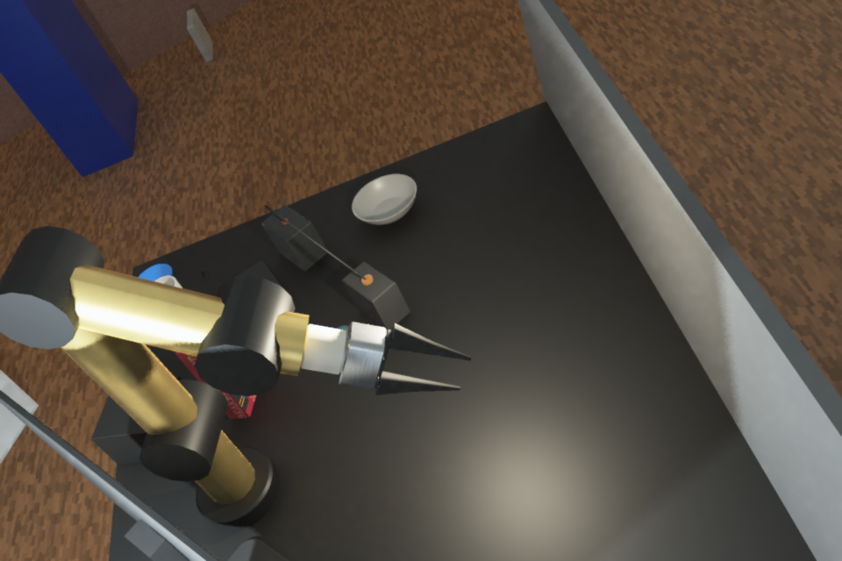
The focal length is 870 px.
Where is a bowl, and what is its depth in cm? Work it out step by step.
Location: (385, 199)
Opposite edges: (353, 199), (414, 199)
Size in the image = 414 − 353 = 61 px
True size ≈ 12.3 cm
Distance from the camera = focal length × true size ÷ size in the image = 870 × 12.3 ÷ 61 = 175.4 cm
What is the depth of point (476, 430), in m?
1.31
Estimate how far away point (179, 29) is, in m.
4.80
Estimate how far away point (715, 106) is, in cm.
301.1
